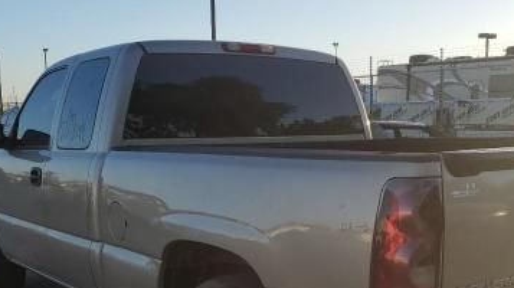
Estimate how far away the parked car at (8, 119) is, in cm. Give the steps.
Edge pixels: (15, 104), (4, 133)
True size ≈ 25.2 cm
Size in the image = √((15 - 4)² + (133 - 104)²) = 31 px
Focal length ≈ 740 px
Distance = focal length × true size / size in the image = 740 × 25.2 / 31 = 601.5 cm
